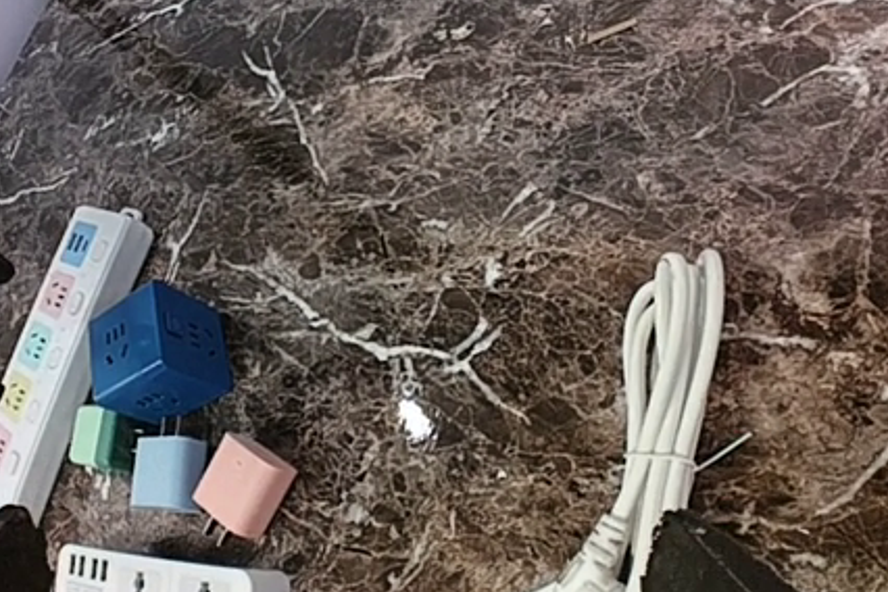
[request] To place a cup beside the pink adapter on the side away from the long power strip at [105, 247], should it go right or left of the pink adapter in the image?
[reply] right
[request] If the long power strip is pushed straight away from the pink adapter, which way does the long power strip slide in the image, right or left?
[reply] left
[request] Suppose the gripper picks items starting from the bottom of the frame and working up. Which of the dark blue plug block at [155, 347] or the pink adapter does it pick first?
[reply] the pink adapter
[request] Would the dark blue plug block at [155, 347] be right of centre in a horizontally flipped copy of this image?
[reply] yes
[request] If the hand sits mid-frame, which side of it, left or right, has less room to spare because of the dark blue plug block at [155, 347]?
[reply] left
